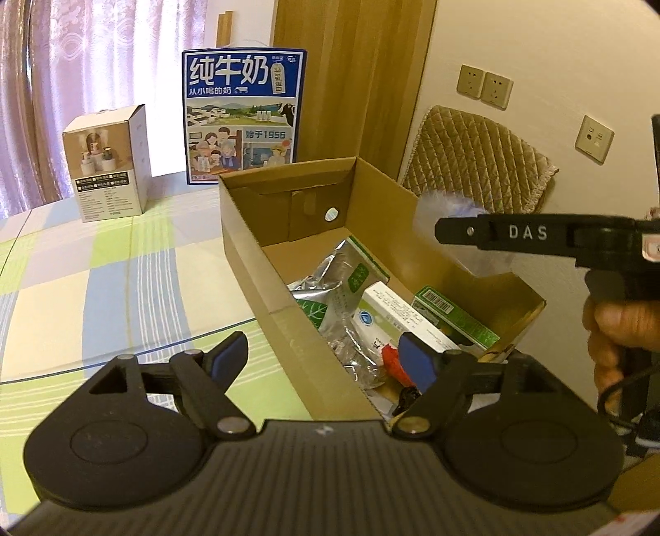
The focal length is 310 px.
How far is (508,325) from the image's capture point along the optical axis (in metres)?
0.280

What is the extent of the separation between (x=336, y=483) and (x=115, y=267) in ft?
1.485

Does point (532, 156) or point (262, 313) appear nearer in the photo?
point (262, 313)

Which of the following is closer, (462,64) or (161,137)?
(462,64)

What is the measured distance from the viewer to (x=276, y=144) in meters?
0.551

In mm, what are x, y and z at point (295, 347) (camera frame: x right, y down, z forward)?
(-24, 68, 241)

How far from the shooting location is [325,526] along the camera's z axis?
3.5cm

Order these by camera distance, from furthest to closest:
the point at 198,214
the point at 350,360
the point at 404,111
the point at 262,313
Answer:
the point at 404,111, the point at 198,214, the point at 262,313, the point at 350,360

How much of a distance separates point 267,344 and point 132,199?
14.15 inches

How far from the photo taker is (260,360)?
311mm

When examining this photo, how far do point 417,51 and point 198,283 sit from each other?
860mm

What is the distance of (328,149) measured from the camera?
2.627 ft

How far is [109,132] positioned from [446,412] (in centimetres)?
53.2

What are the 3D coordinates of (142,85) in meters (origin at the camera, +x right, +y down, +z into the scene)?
(-0.784, -0.764, 0.995)

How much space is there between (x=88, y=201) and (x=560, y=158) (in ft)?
3.237

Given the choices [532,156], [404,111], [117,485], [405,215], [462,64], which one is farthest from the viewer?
[404,111]

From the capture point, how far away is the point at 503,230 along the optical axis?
14.2 centimetres

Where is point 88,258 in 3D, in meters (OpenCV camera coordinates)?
(-0.370, -0.007, 0.377)

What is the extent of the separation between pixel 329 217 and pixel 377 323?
0.241 meters

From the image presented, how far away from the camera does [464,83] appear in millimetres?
687

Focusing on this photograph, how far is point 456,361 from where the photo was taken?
90mm

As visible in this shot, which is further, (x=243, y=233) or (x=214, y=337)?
(x=214, y=337)

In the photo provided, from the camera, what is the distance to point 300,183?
1.351 feet
